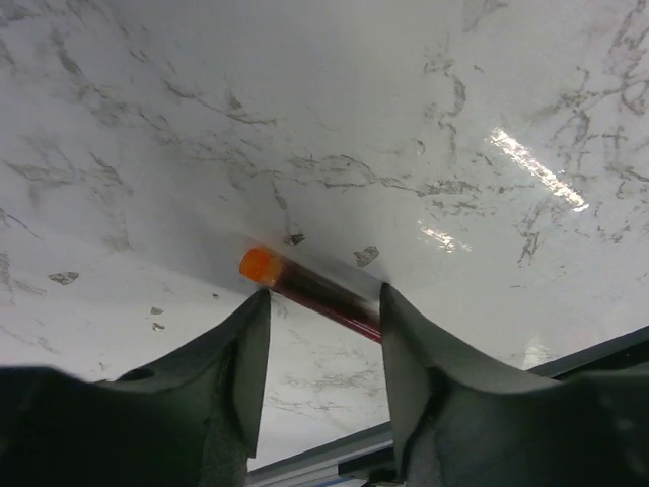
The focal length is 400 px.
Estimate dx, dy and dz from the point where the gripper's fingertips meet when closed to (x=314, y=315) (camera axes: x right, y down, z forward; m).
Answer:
(-0.005, 0.010, 0.011)

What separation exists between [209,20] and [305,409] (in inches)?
9.12

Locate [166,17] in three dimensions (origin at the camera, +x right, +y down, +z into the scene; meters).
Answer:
(-0.031, -0.043, 0.074)

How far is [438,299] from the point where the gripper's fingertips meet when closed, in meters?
0.044

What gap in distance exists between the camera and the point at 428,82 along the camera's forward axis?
8.6cm

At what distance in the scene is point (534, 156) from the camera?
0.334 ft

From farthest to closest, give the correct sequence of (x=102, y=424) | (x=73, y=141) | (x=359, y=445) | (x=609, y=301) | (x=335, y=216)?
(x=359, y=445) > (x=609, y=301) > (x=335, y=216) > (x=73, y=141) > (x=102, y=424)

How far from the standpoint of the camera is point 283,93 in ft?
0.284

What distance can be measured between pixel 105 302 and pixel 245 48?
115mm

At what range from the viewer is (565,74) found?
0.279ft

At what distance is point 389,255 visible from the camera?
0.132m

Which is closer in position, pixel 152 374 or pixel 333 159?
pixel 152 374

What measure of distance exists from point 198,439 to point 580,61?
0.105 meters

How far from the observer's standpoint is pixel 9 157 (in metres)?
0.097

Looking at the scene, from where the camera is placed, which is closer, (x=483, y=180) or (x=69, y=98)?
(x=69, y=98)

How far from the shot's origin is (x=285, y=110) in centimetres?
9.0

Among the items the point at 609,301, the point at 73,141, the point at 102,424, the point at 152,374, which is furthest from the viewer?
the point at 609,301

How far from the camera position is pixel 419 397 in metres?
0.084

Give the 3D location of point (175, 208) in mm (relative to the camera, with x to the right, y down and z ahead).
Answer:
(-44, -10, 113)

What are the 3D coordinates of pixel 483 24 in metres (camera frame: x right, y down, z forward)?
(0.030, -0.043, 0.077)

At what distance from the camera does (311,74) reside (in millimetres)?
83

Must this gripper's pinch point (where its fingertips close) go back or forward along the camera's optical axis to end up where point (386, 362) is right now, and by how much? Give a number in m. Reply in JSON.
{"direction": "back", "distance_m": 0.019}

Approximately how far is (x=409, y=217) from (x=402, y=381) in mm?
47

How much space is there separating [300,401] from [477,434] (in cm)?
20.1

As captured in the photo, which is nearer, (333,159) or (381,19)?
(381,19)

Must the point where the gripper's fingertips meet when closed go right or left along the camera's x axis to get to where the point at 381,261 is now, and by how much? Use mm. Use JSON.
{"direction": "right", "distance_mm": 19}

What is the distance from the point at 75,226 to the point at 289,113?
0.076 m
